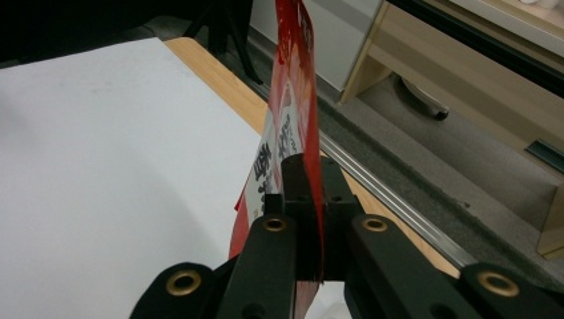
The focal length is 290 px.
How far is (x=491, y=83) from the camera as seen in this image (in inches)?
43.55

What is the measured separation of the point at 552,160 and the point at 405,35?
744mm

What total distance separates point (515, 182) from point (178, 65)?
1.730 metres

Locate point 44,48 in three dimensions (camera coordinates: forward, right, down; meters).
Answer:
(1.190, -0.983, -0.460)

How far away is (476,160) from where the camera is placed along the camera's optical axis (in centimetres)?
155.4

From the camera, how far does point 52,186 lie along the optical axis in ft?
1.251

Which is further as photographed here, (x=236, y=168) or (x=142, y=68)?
(x=142, y=68)

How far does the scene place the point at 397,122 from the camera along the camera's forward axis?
1624 millimetres

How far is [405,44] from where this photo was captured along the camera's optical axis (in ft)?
4.154

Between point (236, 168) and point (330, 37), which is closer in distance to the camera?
point (236, 168)

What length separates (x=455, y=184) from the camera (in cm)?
141.3

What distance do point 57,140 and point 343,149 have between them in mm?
1179

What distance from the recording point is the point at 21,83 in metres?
0.483

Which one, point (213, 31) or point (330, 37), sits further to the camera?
point (213, 31)

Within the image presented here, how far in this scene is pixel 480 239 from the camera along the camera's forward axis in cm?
123.5

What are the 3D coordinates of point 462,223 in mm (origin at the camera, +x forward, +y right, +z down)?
(1270, 801, 287)

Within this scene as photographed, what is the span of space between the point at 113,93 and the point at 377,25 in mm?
1183

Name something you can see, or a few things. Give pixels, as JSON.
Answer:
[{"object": "pouch", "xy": [289, 126]}]
